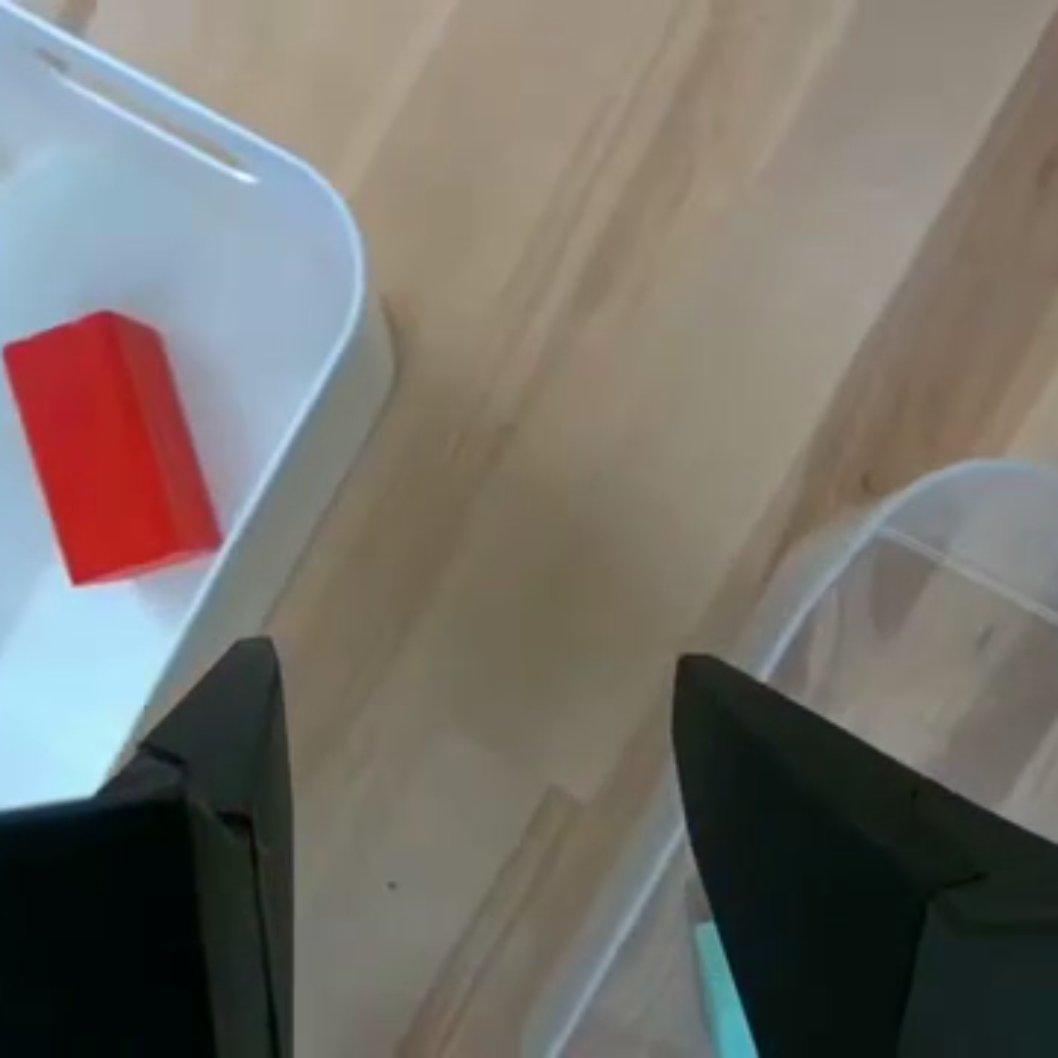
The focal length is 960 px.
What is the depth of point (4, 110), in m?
0.234
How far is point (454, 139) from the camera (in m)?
0.244
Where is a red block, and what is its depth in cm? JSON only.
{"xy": [92, 377], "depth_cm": 22.4}
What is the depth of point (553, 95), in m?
0.241
